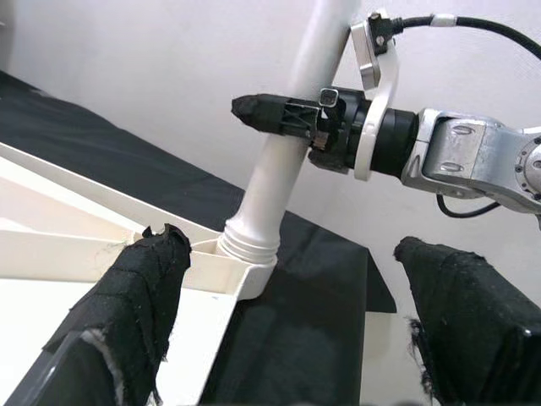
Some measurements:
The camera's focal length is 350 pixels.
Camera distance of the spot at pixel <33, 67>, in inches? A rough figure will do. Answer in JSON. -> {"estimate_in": 33}
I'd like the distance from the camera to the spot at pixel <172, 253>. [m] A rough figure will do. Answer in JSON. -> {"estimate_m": 0.09}
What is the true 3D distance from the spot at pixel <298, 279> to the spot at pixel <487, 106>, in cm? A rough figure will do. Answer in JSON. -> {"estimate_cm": 35}
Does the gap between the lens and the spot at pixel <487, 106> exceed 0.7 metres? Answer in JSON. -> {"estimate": false}
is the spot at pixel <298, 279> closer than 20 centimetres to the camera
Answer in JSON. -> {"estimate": false}
